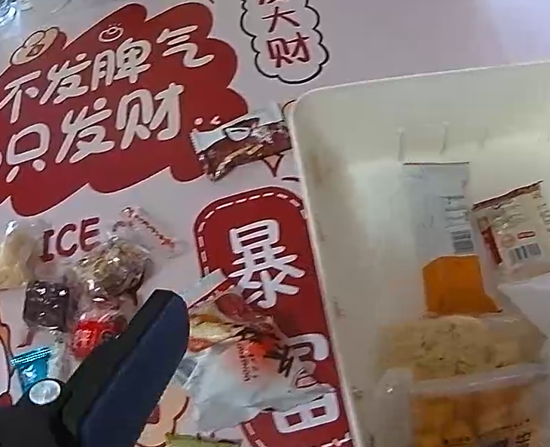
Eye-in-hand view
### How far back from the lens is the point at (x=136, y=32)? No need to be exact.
~50 centimetres

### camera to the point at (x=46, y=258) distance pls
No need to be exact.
~36 centimetres

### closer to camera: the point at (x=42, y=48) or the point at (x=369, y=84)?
the point at (x=369, y=84)

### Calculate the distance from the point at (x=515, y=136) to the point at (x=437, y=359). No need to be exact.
~21 centimetres

